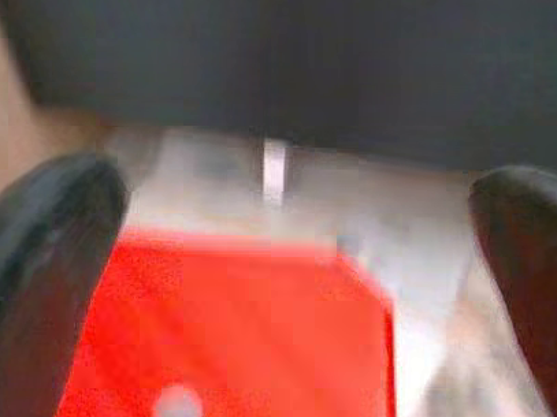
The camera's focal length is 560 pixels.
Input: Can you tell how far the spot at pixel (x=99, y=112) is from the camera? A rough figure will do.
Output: 32 inches.
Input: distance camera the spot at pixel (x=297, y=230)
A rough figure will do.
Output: Depth: 41 inches.
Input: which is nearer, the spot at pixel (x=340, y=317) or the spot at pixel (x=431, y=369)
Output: Going with the spot at pixel (x=340, y=317).
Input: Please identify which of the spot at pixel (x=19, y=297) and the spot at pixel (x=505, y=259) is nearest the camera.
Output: The spot at pixel (x=19, y=297) is closer to the camera.
